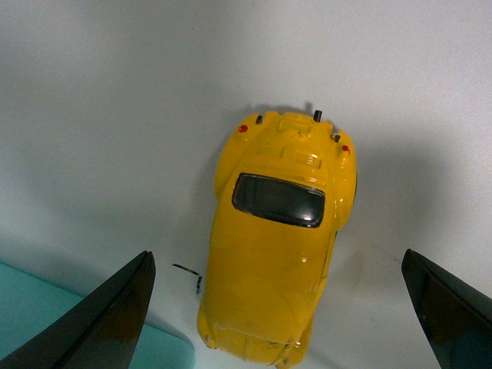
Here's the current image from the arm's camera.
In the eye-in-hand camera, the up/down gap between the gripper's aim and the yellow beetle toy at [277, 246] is 0.013 m up.
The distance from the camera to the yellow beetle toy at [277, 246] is 0.085 m.
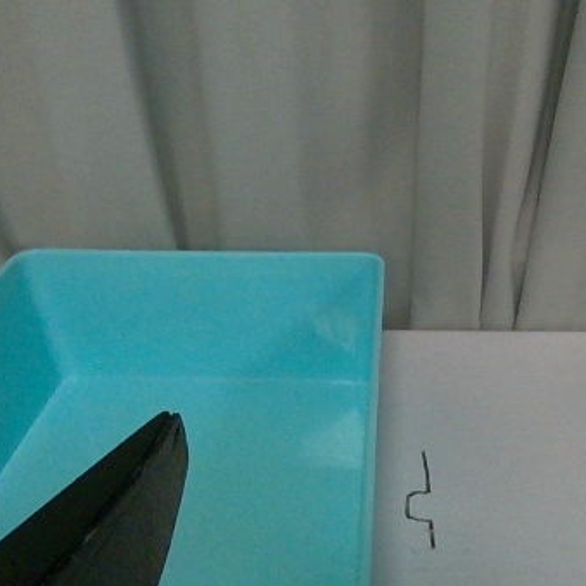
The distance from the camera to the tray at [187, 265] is 0.451 m.
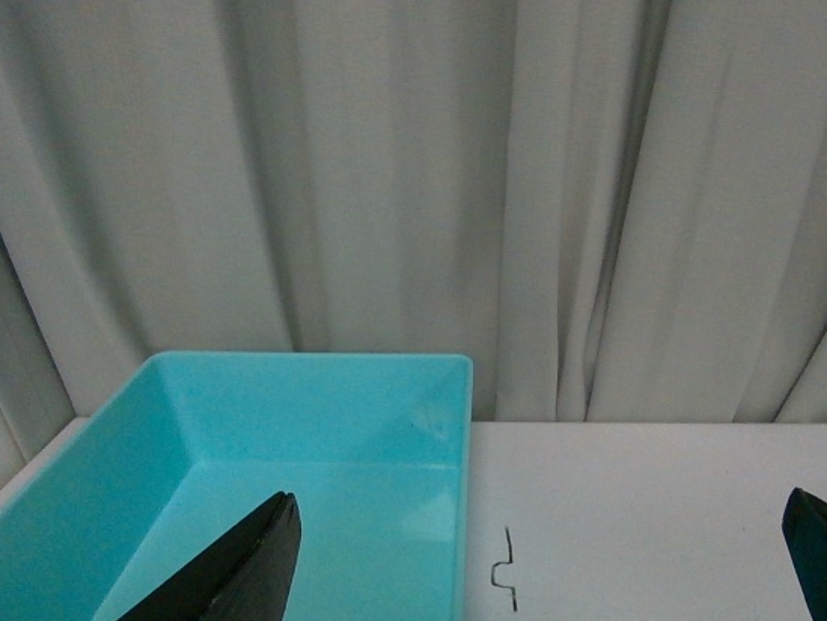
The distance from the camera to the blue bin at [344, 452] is 0.491 m.
